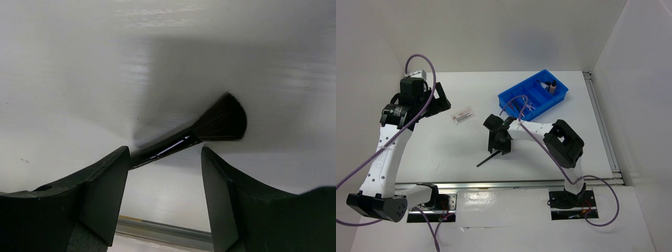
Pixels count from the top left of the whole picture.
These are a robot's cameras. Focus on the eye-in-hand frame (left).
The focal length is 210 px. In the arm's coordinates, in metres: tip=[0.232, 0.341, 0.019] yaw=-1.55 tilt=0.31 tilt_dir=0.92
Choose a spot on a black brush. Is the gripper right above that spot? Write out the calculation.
Black brush: pixel (220, 123)
Where the gripper would land: (165, 149)
Error right in the image: about 0.036 m
Error up in the image: about 0.030 m
Image right, in the arm's axes = (cos(yaw), sin(yaw)) = (cos(-1.55), sin(-1.55)) = (0.021, -1.000)
Image up, in the arm's axes = (-sin(yaw), cos(yaw)) = (1.000, 0.021)
Move = error right * image right + error up * image up = 0.036 * (0.021, -1.000) + 0.030 * (1.000, 0.021) = (0.031, -0.035) m
Target = tip + move = (0.232, 0.341) + (0.031, -0.035) = (0.263, 0.306) m
Length of the move = sqrt(0.031^2 + (-0.035)^2) = 0.047 m
Lined up (within 0.02 m)? 0.047 >= 0.02, so no
